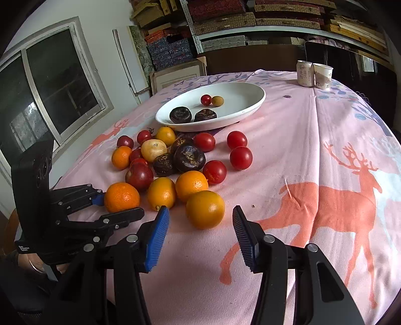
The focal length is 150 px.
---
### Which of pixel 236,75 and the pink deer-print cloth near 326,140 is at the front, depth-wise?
pink deer-print cloth near 326,140

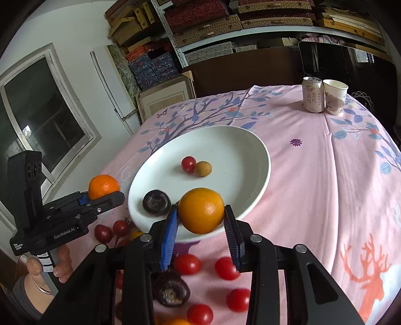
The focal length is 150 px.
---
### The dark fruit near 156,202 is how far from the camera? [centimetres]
23.3

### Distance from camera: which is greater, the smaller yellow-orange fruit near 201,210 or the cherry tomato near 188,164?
cherry tomato

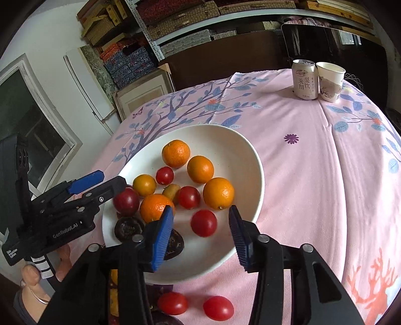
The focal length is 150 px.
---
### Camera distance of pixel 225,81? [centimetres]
44.5

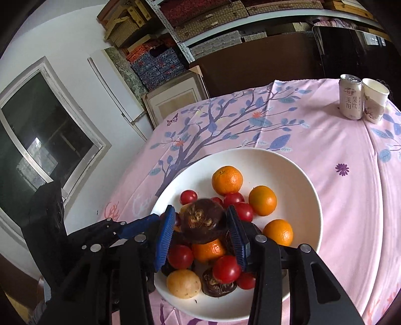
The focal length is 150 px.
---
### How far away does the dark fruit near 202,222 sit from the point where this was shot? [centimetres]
10.6

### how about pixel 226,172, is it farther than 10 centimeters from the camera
Yes

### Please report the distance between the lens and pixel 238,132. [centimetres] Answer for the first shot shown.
21.5

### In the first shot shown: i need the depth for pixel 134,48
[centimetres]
113.4

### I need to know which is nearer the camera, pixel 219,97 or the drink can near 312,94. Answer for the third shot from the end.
drink can near 312,94

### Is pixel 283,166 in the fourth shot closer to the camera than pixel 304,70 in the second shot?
Yes

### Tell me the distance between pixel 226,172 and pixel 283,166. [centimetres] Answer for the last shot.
8.3

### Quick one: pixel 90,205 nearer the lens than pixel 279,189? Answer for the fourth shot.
No

